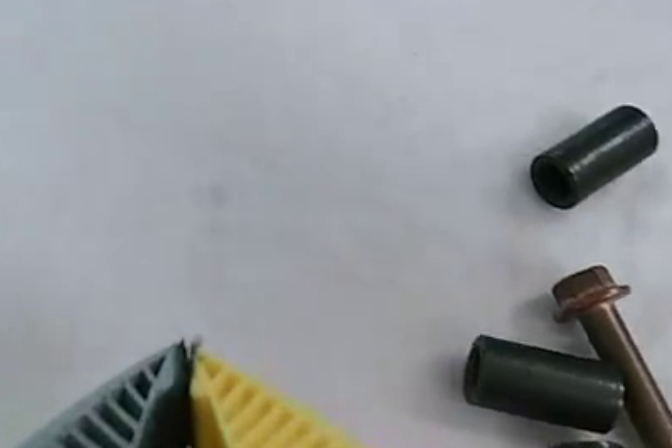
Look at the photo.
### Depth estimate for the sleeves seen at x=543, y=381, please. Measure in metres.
roughly 0.189 metres

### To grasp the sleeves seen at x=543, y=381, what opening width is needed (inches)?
roughly 0.7 inches

